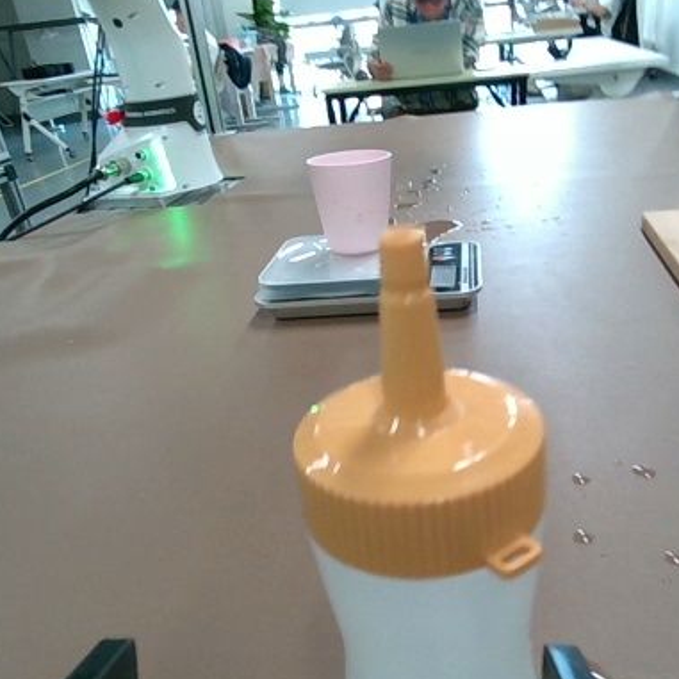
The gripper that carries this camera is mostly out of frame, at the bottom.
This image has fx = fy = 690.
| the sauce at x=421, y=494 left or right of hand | right |
